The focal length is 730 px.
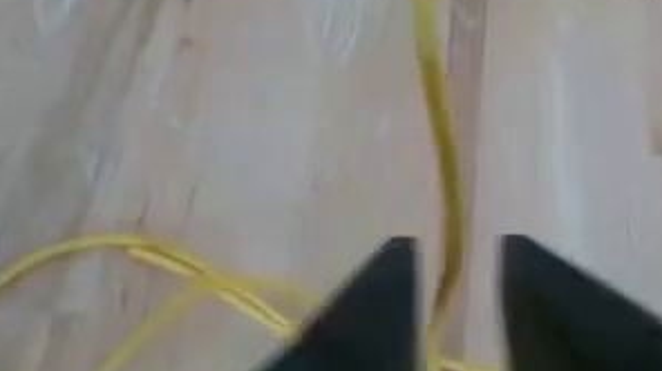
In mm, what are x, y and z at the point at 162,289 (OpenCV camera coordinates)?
(-40, 24, 178)

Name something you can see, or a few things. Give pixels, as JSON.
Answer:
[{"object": "yellow cord", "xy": [437, 135]}]

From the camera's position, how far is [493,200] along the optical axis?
8.83 inches

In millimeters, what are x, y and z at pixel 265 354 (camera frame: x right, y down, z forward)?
(-15, 40, 179)

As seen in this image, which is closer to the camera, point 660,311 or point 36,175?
point 36,175

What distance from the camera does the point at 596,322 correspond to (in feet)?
0.245

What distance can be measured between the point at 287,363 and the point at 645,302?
0.191m

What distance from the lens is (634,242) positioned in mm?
237

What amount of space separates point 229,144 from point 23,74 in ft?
0.179

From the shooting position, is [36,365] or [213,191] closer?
[36,365]

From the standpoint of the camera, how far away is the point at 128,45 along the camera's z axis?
20.5 cm

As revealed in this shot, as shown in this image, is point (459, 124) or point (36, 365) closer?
point (36, 365)

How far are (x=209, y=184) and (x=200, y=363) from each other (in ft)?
0.153

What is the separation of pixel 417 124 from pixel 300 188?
48 millimetres

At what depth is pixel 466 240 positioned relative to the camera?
0.703 ft

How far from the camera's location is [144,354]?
0.170 meters

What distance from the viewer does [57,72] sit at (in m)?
0.194

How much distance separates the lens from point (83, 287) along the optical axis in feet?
0.566
